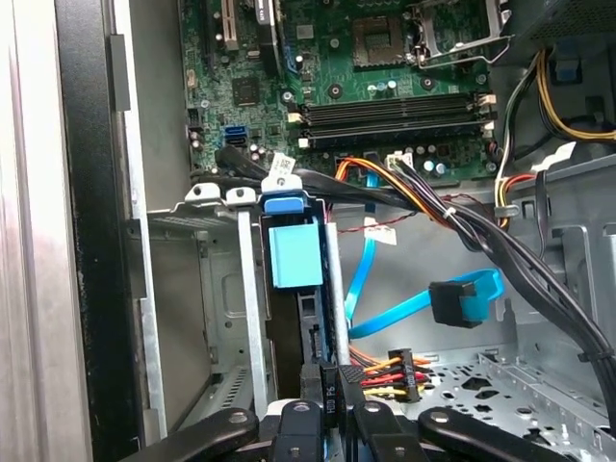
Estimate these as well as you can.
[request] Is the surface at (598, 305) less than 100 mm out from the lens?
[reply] Nope.
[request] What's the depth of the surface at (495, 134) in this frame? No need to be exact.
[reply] ~310 mm.
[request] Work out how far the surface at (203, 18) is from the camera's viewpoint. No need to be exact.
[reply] ~305 mm.
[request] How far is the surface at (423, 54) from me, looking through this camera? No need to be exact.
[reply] ~303 mm.
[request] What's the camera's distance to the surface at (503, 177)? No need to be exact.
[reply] ~293 mm.
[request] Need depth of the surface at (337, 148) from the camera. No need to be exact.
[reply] ~301 mm.
